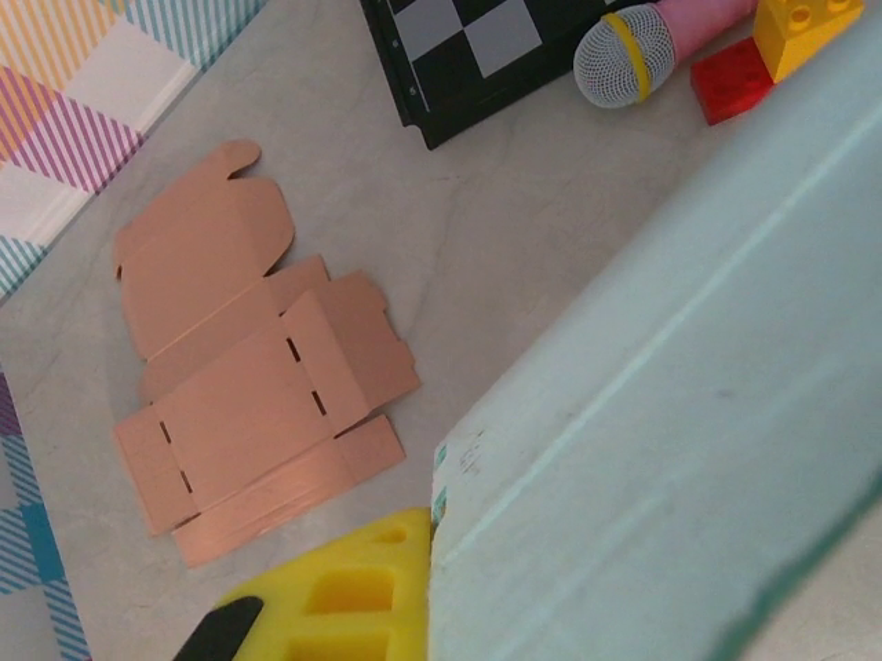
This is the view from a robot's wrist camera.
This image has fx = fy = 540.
**From the camera's view, to catch the yellow plastic brick near <791, 28> before it topples sideways into the pink microphone near <629, 54>, put the support on its left or right side?**
left

**Placing cropped thumbnails of the pink microphone near <629, 54> and the yellow plastic brick near <791, 28> side by side in their original left-to-right order, which would be at the right end, the yellow plastic brick near <791, 28> or the pink microphone near <629, 54>?**
the yellow plastic brick

